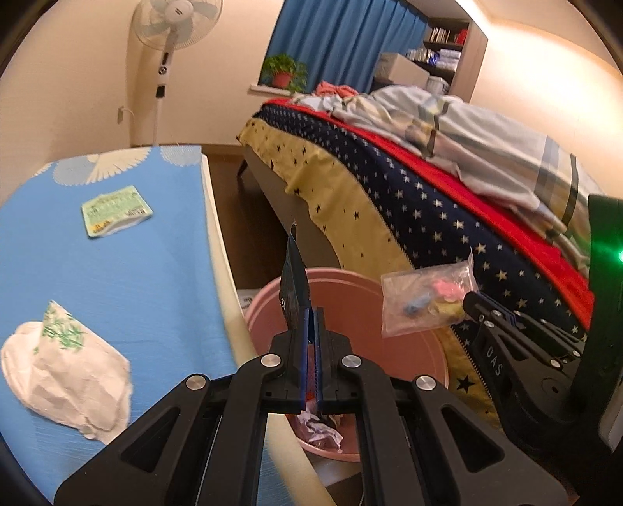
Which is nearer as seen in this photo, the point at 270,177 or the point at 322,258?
the point at 322,258

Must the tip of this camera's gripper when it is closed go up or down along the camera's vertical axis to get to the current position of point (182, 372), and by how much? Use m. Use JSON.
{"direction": "down", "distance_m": 0.049}

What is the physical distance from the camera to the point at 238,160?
1404 millimetres

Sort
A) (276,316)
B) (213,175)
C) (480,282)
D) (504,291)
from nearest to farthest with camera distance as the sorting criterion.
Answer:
(504,291) → (480,282) → (276,316) → (213,175)

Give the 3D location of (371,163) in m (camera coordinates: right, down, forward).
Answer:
(0.099, -0.152, 0.372)

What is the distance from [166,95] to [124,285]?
1439 mm

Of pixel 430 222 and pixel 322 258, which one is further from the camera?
pixel 322 258

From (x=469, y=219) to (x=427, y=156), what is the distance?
0.660ft

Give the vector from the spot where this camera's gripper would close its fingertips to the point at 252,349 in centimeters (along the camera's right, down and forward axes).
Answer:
(-4.5, 3.7, 3.9)

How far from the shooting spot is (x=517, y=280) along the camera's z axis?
0.616 ft

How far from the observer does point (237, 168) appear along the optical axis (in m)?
1.32

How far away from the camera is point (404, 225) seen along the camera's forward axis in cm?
31.4

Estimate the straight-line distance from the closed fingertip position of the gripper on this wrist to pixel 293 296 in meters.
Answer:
0.02

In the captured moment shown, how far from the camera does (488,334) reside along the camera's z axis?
0.312 ft

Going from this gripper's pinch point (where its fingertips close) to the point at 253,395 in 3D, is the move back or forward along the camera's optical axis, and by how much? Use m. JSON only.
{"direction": "back", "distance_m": 0.069}

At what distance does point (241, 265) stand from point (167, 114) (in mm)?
1145

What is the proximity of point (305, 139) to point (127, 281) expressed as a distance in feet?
1.71

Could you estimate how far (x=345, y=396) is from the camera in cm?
6.6

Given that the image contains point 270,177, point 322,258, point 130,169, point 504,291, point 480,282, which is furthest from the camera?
point 270,177

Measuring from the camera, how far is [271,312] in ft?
0.94

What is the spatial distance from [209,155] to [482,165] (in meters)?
1.53

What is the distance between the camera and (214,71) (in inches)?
40.58

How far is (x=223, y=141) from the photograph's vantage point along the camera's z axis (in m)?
1.39

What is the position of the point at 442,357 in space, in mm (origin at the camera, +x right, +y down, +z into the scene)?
(166, 130, 252)

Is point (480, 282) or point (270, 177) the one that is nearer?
point (480, 282)

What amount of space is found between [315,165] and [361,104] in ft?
0.77

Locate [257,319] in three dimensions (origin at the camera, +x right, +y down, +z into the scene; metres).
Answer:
(-0.061, 0.074, 0.261)
